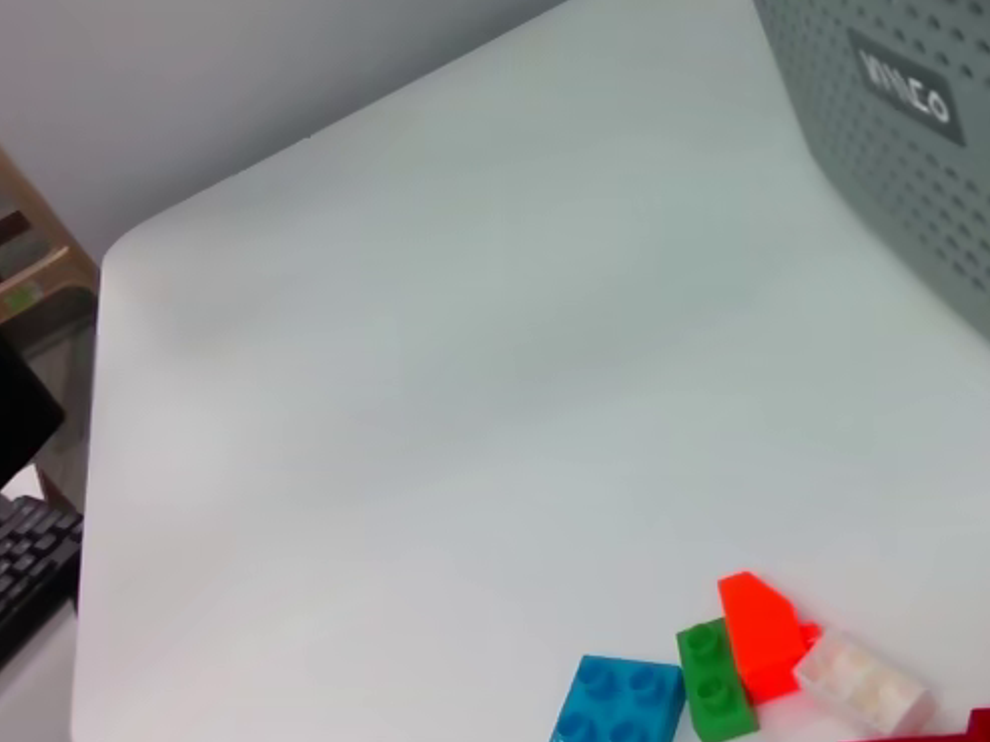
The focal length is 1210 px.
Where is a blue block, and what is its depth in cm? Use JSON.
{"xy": [624, 706], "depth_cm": 32.7}
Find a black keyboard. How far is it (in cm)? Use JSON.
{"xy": [31, 542], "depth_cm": 83.2}
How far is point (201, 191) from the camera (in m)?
0.764
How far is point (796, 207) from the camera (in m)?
0.487
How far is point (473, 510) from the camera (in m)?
0.425
